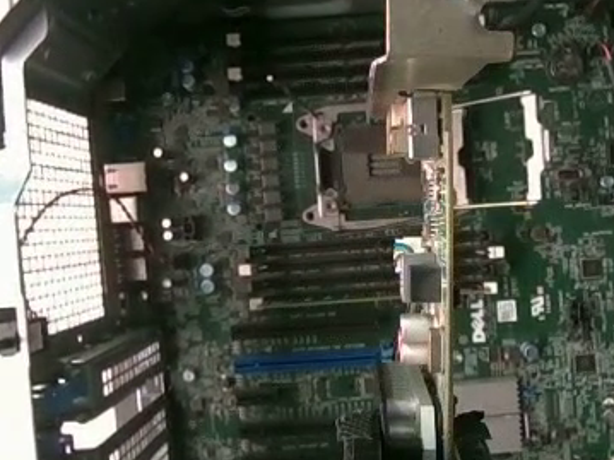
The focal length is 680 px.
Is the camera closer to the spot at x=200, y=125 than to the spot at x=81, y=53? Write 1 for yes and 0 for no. 0
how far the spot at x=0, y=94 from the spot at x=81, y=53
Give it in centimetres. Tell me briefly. It's about 5.6cm.
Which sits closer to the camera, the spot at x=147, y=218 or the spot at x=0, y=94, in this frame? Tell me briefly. It looks like the spot at x=0, y=94 is nearer.
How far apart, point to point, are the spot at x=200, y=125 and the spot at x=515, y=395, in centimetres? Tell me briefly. That's roughly 25.2cm.
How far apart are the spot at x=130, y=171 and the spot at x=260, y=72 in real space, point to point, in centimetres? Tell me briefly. ~9.7cm
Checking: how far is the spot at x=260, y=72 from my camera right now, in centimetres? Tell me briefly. It's roughly 41.2cm from the lens.
